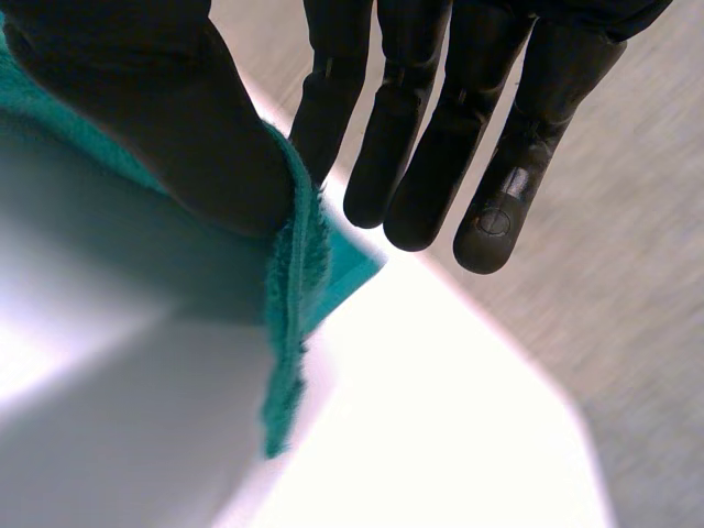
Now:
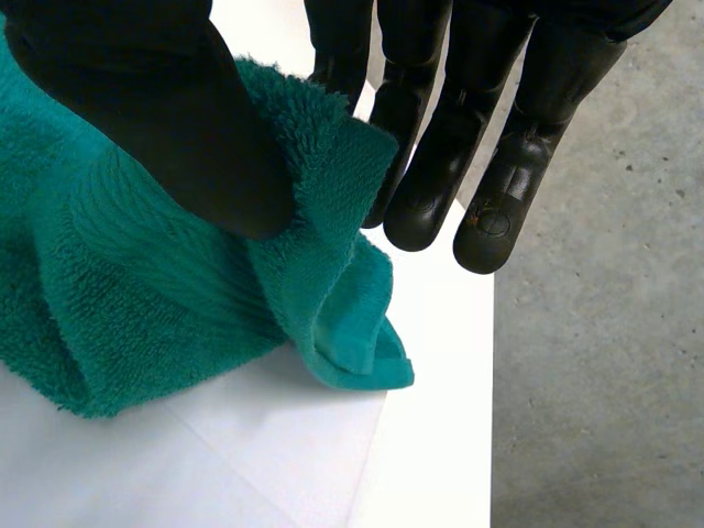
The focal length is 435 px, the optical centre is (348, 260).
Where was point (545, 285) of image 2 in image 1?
[645, 447]
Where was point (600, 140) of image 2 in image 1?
[670, 296]
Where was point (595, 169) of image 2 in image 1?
[673, 324]
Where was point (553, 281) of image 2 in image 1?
[654, 442]
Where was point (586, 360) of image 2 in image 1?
out of view
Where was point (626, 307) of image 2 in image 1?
out of view
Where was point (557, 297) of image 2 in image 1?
[662, 461]
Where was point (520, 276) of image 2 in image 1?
[614, 438]
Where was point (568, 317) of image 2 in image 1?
[682, 484]
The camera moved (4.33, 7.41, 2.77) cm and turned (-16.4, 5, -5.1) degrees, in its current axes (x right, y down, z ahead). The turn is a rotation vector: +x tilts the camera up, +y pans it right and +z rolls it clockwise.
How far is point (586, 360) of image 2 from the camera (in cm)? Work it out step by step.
In image 1: out of view, so can't triangulate
Estimated depth ≈ 72.0 cm
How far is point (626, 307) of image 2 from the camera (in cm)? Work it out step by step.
In image 1: out of view, so can't triangulate
Estimated depth ≈ 65.9 cm
